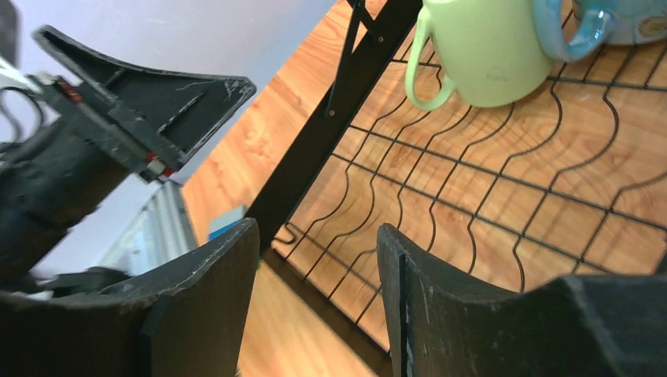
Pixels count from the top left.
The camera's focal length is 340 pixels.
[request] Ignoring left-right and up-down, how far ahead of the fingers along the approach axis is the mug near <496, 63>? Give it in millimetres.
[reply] 145 mm
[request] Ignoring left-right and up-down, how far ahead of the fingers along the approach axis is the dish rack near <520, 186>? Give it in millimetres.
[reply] 79 mm
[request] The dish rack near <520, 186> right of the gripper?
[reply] yes
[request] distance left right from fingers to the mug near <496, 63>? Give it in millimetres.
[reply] right 127 mm
